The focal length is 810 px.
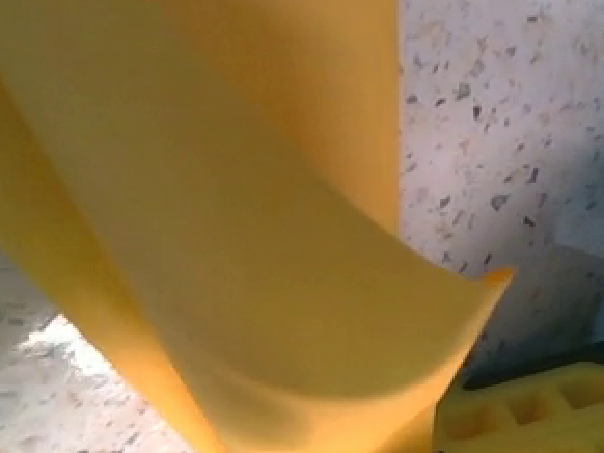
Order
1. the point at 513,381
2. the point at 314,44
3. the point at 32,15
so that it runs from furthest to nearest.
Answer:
the point at 513,381
the point at 314,44
the point at 32,15

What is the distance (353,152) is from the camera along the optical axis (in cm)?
12.3

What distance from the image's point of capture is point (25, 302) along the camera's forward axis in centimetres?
10.4

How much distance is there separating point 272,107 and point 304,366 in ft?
0.13

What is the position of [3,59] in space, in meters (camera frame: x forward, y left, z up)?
(0.089, 0.030, 0.017)

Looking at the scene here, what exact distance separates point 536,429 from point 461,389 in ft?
0.07

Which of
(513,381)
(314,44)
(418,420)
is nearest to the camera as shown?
(314,44)

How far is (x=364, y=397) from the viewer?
0.13 m

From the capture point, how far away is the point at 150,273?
10.6 centimetres

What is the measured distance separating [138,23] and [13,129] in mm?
18

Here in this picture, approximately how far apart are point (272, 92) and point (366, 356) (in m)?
0.04

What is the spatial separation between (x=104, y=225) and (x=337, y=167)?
36 mm

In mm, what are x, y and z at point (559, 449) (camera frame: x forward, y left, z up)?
(136, -45, -39)

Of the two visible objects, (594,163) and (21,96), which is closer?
(21,96)

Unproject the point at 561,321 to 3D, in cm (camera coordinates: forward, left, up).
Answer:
(17.9, -5.9, -2.2)

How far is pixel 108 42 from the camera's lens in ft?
0.31

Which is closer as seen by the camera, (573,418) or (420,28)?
(420,28)

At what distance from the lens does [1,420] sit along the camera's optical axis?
10.8cm

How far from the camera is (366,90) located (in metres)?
0.12

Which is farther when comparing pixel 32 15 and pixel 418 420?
pixel 418 420

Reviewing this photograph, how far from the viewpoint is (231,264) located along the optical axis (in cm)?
11.3

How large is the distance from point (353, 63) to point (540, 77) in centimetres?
4.5

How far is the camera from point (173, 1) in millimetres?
98
